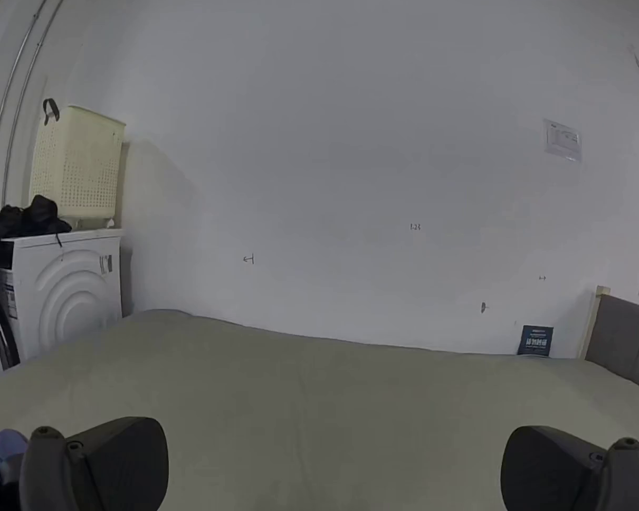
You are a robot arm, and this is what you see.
Operator: Ranking the surface at (x=148, y=225) and the surface at (x=411, y=453) by distance from the camera, which comes out farther?
Robot: The surface at (x=148, y=225)
Operator: Ranking the surface at (x=134, y=372) and the surface at (x=216, y=192) by distance from the camera, which comes out farther?
Robot: The surface at (x=216, y=192)
Operator: Ranking the surface at (x=472, y=473) and the surface at (x=368, y=34) by distance from the camera, which comes out farther?
Robot: The surface at (x=368, y=34)
Operator: Estimate the distance between the camera and the surface at (x=210, y=283). A rough figure will do.
Robot: About 48 inches
Operator: What distance is there between the surface at (x=411, y=453) and the surface at (x=216, y=192)? A rough figure will do.
Robot: About 45 inches
Operator: How far does the surface at (x=472, y=473) sit from the surface at (x=134, y=372)? A rough figure will do.
Robot: About 32 inches
Operator: Measure the straight-line distance from the surface at (x=148, y=225) to the surface at (x=368, y=34). A rough figure will do.
Robot: About 51 inches
